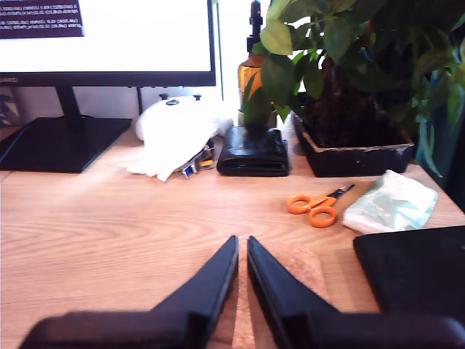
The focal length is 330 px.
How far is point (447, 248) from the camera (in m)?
0.268
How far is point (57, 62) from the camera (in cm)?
41.9
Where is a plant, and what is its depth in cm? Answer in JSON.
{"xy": [389, 54], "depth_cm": 37.9}
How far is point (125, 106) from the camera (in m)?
0.620
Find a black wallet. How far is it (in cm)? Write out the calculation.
Location: (256, 153)
Edge pixels: (221, 151), (287, 151)
Apparent size = 287 - 221 = 66 px
Physical size ≈ 8.9 cm
Distance = focal length * physical size / apparent size = 330 * 8.9 / 66 = 44.5 cm
